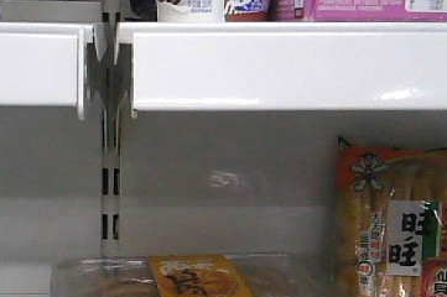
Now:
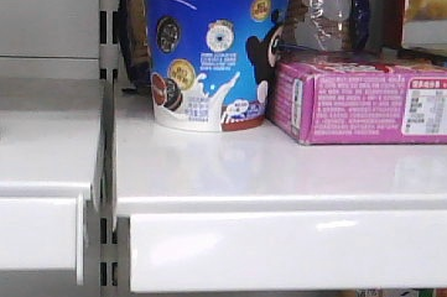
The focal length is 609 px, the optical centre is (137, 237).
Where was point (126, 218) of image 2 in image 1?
[128, 44]
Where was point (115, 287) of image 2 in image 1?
[116, 241]
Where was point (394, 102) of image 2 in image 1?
out of view
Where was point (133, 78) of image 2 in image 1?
[136, 6]
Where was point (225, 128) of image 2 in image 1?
[229, 19]
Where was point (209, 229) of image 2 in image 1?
[213, 49]
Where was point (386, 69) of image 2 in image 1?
out of view
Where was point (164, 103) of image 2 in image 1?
out of view
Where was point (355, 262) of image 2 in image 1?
[361, 85]
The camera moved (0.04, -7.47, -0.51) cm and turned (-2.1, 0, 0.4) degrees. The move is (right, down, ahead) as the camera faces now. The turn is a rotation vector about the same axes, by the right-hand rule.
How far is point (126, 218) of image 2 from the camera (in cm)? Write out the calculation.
Match in image 1: (128, 44)
Lens distortion: small
With the camera's turn undone = (128, 44) rotated by (2.1, 0, -0.4) degrees = (126, 19)
Parallax in y = 19 - 218 = -199 px
Pixels from centre = 19 - 237 = -218 px
Depth = (focal length * move down - pixels from centre * move ahead) / parallax = (609 * (-7.47) - (-218) * (-0.51)) / (-199) = (-4549.23 - 111.18) / (-199) = -4660.41 / (-199) = 23.4 cm
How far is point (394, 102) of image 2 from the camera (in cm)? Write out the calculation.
Match in image 1: out of view, so can't triangulate
Estimated depth ~ 30.6 cm
